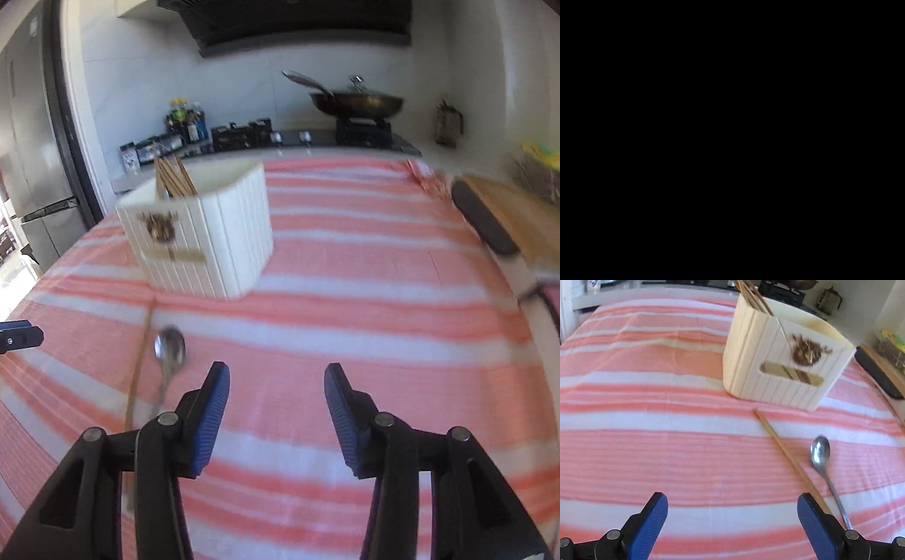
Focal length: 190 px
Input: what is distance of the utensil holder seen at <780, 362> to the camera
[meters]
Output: The utensil holder seen at <780, 362> has a depth from the camera of 0.224 meters.
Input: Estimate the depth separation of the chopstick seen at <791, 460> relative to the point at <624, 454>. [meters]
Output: The distance from the camera to the chopstick seen at <791, 460> exceeds that to the point at <624, 454> by 0.043 meters.
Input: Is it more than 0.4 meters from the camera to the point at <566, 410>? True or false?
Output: false
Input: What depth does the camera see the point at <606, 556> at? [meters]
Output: The picture puts the point at <606, 556> at a depth of 0.048 meters.
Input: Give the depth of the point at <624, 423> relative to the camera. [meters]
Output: The point at <624, 423> appears at a camera distance of 0.195 meters.
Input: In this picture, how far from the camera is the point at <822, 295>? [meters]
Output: The distance between the lens and the point at <822, 295> is 0.946 meters.
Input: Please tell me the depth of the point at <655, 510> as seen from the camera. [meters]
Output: The point at <655, 510> lies at roughly 0.086 meters from the camera.
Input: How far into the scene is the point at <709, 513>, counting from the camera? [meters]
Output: The depth of the point at <709, 513> is 0.156 meters.
